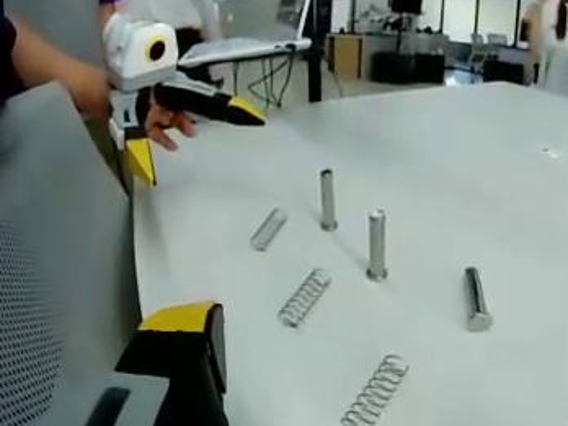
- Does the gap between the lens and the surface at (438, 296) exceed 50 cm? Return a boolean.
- False
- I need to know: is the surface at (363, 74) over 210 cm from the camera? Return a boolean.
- True
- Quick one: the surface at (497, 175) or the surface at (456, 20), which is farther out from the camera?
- The surface at (456, 20).
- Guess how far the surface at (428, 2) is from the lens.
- 426 cm.
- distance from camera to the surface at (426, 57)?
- 413 cm.
